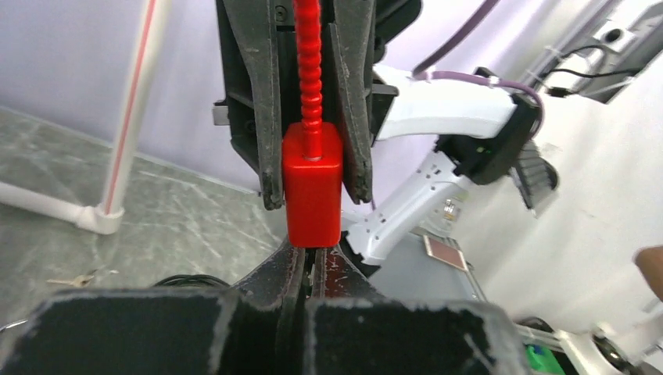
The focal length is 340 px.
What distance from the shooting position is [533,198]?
68.2cm

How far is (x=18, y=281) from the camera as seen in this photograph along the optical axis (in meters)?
0.396

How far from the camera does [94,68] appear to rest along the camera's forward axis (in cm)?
59.0

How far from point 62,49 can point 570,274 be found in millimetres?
2044

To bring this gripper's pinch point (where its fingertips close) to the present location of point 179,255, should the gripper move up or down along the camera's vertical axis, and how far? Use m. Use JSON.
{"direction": "down", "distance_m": 0.088}

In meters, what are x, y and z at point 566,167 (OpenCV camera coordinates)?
(0.838, -0.078, 1.188)

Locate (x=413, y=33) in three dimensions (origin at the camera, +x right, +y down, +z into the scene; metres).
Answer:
(0.155, -0.294, 0.632)

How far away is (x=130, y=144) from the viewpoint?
0.403 m

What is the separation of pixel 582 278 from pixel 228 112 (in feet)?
6.688

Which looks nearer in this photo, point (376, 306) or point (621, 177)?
point (376, 306)

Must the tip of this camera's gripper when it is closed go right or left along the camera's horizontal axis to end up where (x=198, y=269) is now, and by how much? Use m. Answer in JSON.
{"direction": "left", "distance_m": 0.202}

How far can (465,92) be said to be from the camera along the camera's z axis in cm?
35.0

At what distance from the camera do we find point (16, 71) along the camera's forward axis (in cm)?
57.7

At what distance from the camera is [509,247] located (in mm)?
1423

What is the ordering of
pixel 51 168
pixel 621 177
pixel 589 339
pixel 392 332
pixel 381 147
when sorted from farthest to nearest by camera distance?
pixel 621 177, pixel 589 339, pixel 381 147, pixel 51 168, pixel 392 332

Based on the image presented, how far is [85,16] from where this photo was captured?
54.2cm

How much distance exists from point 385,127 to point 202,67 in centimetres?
45.1

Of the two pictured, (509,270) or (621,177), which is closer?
(621,177)

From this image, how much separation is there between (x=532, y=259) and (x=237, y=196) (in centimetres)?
139.4

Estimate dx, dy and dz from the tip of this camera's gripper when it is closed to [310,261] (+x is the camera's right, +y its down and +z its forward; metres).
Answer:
(0.000, 0.004, -0.048)

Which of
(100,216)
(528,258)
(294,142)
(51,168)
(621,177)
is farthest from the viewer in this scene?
(528,258)

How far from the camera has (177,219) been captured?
0.584m

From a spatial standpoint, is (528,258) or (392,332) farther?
(528,258)

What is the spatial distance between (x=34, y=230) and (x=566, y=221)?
5.437ft

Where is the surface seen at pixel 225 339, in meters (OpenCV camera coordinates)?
(-0.010, 0.015, 0.033)

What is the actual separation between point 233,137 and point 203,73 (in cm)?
53.8

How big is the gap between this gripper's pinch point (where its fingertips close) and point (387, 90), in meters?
0.174
